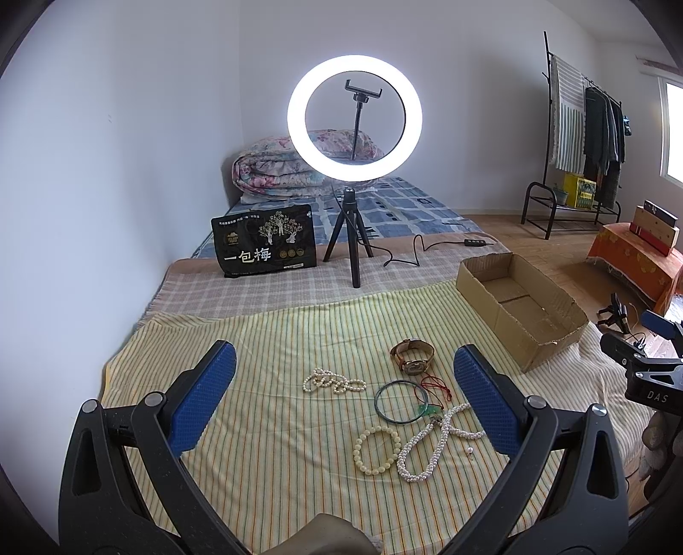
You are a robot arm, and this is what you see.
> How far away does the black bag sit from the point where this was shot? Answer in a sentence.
The distance between the lens and the black bag is 572 millimeters.
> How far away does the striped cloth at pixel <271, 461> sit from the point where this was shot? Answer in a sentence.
The distance between the lens and the striped cloth at pixel <271, 461> is 235 millimeters.
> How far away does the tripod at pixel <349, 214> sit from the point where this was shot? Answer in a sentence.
The distance between the lens and the tripod at pixel <349, 214> is 544 millimeters.
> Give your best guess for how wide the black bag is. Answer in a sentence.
The breadth of the black bag is about 142 millimeters.
